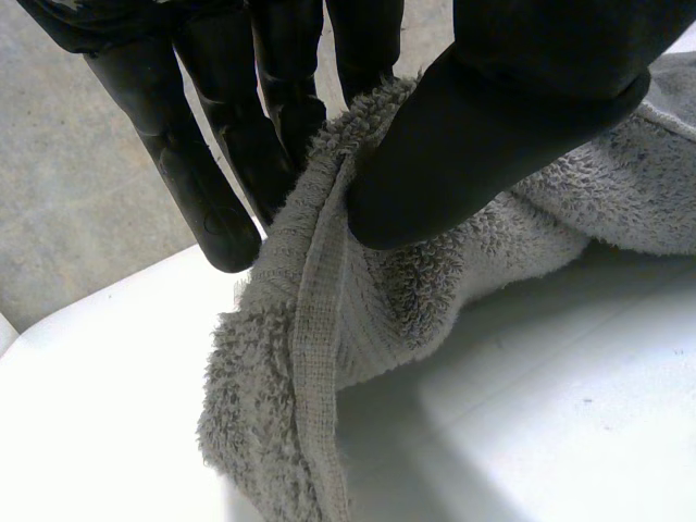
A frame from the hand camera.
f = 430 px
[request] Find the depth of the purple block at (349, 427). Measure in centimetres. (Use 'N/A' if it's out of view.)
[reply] N/A
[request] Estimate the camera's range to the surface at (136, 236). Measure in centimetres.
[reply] 61.8 cm
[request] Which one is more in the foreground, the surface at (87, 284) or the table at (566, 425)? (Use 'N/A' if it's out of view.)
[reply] The table at (566, 425)
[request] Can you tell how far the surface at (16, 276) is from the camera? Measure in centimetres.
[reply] 58.0 cm
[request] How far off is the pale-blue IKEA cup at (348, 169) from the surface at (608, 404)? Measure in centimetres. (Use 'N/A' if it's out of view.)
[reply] N/A
